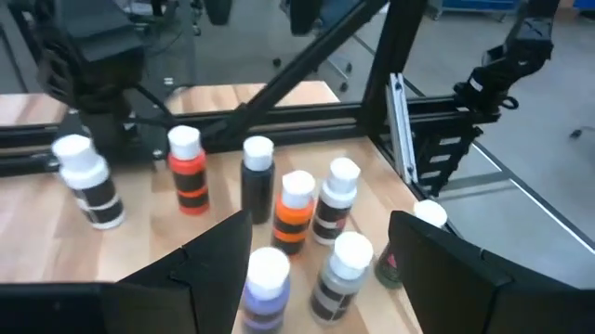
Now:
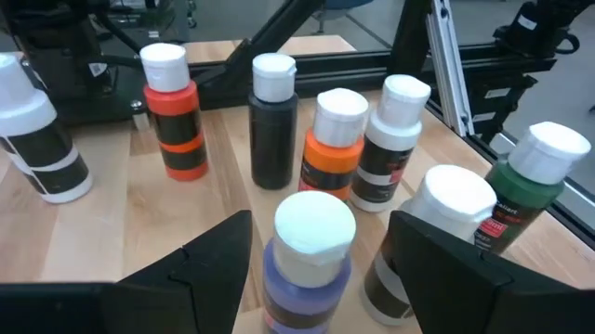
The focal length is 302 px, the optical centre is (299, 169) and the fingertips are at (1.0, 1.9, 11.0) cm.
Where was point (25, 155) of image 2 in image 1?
[87, 200]
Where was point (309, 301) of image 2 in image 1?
[265, 308]
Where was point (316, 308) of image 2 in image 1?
[269, 311]
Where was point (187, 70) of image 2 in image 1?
[199, 144]
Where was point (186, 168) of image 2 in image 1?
[194, 206]
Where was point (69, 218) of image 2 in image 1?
[111, 240]
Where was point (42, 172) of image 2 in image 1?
[96, 210]
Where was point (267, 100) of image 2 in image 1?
[252, 169]
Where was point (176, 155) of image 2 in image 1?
[187, 198]
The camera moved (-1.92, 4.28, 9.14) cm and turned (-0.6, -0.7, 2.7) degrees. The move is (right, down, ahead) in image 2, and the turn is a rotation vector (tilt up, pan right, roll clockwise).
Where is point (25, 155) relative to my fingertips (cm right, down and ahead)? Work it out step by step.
Same point in image 1: (87, 200)
Lens distortion: small
Corrected for the turn = (87, 200) rotated by (0.6, 0.7, -2.7) degrees = (94, 206)
Disparity in x = 94 - 25 = 69 px
Pixels from centre = 94 - 299 = -205 px
Depth = (focal length * move right - pixels from centre * move ahead) / disparity = (302 * (-1.92) - (-205) * 9.14) / 69 = (-579.84 - (-1873.7)) / 69 = 1293.86 / 69 = 18.8 cm
Right of the camera ≈ -17.3 cm
Down from the camera ≈ -0.9 cm
Offset = (right, down, depth) - fingertips = (-17.3, -0.9, 18.8) - (1.0, 1.9, 11.0) = (-18.3, -2.8, 7.8) cm
Would closing now pinch that exact spot? no
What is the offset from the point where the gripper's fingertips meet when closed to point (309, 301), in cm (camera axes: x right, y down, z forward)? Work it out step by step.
Same point in image 1: (265, 308)
Lens distortion: small
Corrected for the turn = (265, 308) rotated by (0.6, 0.7, -2.7) degrees = (275, 305)
Disparity in x = 275 - 309 = -34 px
Pixels from centre = 275 - 299 = -24 px
Depth = (focal length * move right - pixels from centre * move ahead) / disparity = (302 * (-1.92) - (-24) * 9.14) / (-34) = (-579.84 - (-219.36)) / (-34) = -360.48 / (-34) = 10.6 cm
Right of the camera = (x - centre x) * depth / focal length = (309 - 299) * 10.6 / 302 = 0.4 cm
Down from the camera = (y - centre y) * depth / focal length = (301 - 169) * 10.6 / 302 = 4.6 cm
Offset = (right, down, depth) - fingertips = (0.4, 4.6, 10.6) - (1.0, 1.9, 11.0) = (-0.6, 2.7, -0.4) cm
Would closing now pinch that exact spot? no
